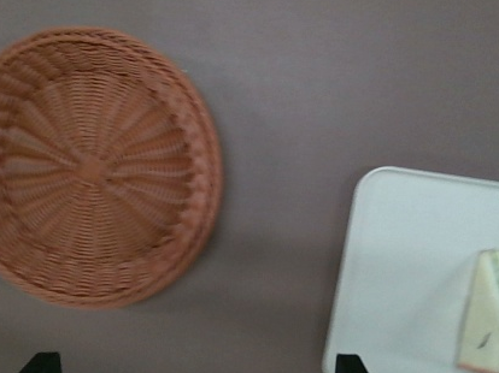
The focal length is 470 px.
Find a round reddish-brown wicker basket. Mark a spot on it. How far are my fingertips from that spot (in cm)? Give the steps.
Where the fingertips would meet: at (202, 359), depth ≈ 16.3 cm
Round reddish-brown wicker basket: at (84, 152), depth ≈ 51.9 cm
Ahead = object depth − fingertip depth = 51.9 − 16.3 = 35.6 cm
Right of the fingertips ≈ -15.7 cm
Down from the fingertips ≈ -11.6 cm
Total distance = √(ahead² + right² + down²) = √(35.6² + (-15.7)² + (-11.6)²) = 40.6 cm
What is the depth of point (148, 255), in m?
0.522
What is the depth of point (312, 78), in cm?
50.8
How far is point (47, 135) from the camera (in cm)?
52.1
